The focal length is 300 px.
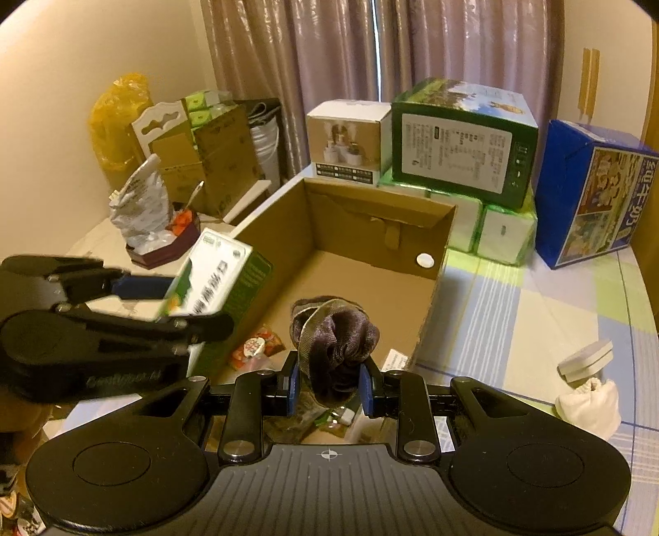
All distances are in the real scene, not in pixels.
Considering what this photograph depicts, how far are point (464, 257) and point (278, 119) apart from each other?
1.37 m

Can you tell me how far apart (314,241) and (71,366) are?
1.380ft

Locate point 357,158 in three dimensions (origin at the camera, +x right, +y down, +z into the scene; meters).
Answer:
(0.048, -0.207, 0.476)

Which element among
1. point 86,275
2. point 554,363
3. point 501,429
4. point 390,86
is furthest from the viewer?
point 390,86

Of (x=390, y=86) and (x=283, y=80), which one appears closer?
(x=390, y=86)

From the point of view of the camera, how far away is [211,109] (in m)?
1.15

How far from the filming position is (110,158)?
112.2 centimetres

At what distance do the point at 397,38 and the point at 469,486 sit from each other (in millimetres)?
1473

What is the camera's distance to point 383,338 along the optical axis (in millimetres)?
365

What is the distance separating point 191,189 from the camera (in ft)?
3.59

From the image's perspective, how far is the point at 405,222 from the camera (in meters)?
0.37

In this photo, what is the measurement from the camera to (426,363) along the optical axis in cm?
34.0

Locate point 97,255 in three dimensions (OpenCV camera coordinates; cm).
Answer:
(-102.1, -13.2, 108.1)

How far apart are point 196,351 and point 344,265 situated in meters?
0.32

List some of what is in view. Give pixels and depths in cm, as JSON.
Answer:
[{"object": "cardboard box", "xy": [371, 231], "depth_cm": 41.2}]

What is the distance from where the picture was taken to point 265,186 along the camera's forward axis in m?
1.39

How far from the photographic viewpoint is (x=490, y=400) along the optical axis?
0.243 ft

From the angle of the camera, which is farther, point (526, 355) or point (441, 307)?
point (441, 307)
